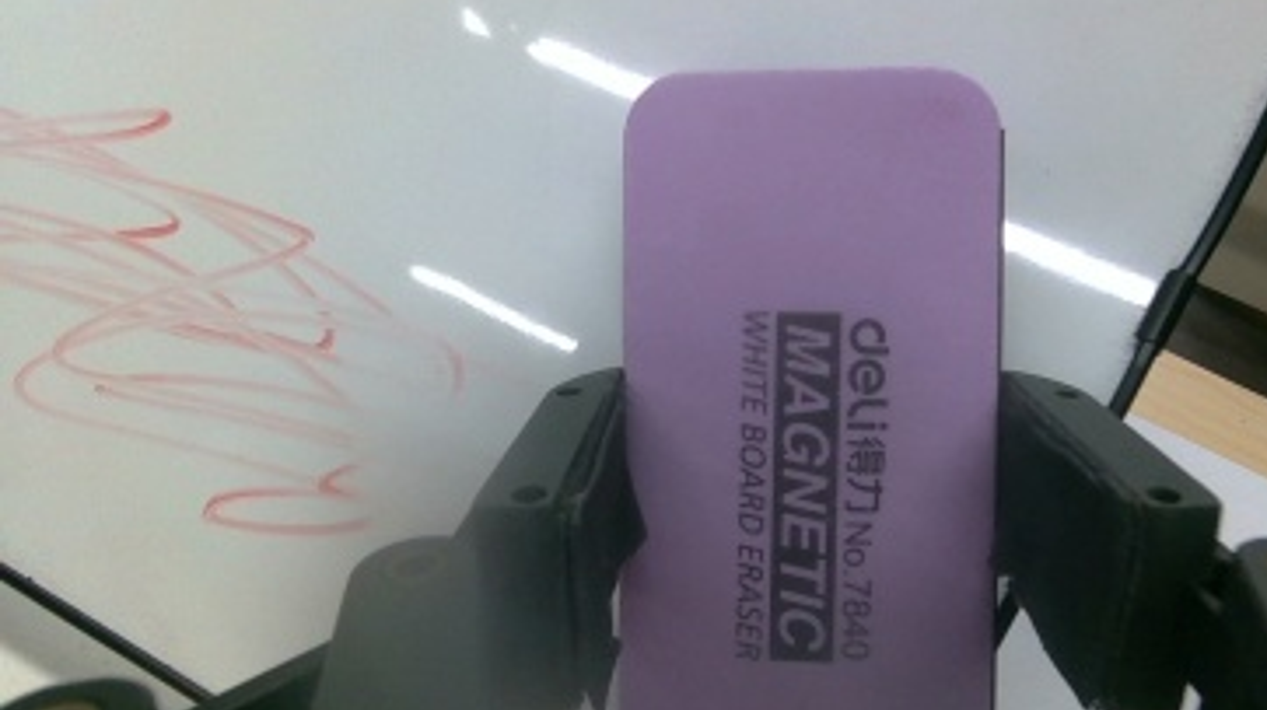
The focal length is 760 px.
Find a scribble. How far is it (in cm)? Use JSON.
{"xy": [208, 355], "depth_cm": 14.3}
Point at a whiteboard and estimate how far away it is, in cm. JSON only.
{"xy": [313, 141], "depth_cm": 14.0}
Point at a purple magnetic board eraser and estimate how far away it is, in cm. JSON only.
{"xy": [810, 180], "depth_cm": 8.7}
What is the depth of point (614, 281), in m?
0.132
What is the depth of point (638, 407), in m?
0.089
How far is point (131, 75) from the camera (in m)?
0.145
